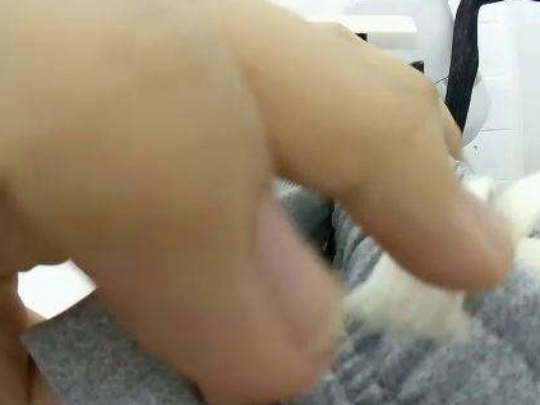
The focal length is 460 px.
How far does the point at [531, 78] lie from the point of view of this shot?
1.5 m
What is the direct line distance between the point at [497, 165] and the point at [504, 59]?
0.4 m
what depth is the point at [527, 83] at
1.5 m
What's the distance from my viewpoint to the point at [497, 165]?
1.6 m
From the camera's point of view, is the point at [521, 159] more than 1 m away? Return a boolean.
true
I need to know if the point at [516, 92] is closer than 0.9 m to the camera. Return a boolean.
false
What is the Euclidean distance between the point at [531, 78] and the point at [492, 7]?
0.3 m
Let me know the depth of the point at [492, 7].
1.4 m
